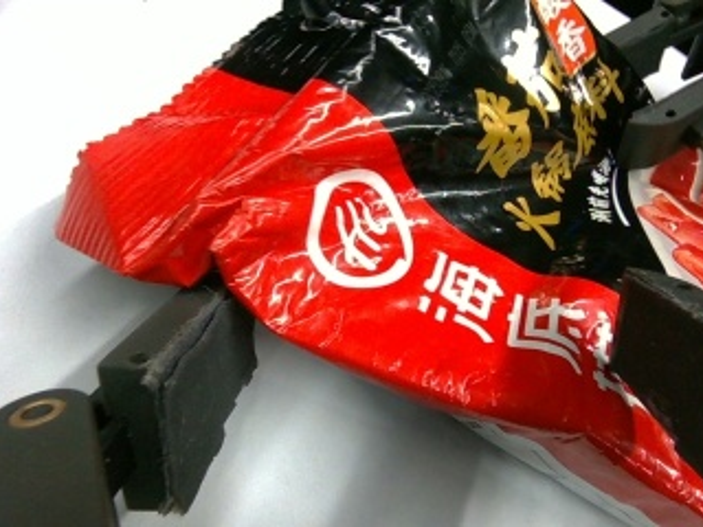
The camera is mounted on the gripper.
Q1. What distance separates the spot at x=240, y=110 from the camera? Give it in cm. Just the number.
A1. 9.6

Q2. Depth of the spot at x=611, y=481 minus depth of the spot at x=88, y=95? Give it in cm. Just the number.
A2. -3.8

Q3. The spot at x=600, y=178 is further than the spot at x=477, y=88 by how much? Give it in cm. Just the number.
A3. 2.4

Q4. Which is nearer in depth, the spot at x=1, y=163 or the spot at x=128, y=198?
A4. spot at x=128, y=198

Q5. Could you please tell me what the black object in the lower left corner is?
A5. It is part of a gripper, with a dark padded finger.

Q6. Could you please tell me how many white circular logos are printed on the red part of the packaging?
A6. Just one.

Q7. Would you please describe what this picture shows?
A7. A shiny red and black plastic food packet with white and gold Chinese writing lies on a white surface, with black gripper parts around it.

